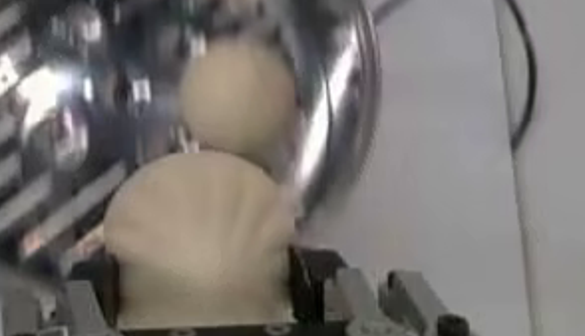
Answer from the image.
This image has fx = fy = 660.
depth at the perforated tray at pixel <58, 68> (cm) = 41
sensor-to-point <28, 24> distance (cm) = 41
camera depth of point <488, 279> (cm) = 64
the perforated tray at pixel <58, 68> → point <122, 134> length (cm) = 6
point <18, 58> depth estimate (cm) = 40
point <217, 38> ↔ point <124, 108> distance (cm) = 8
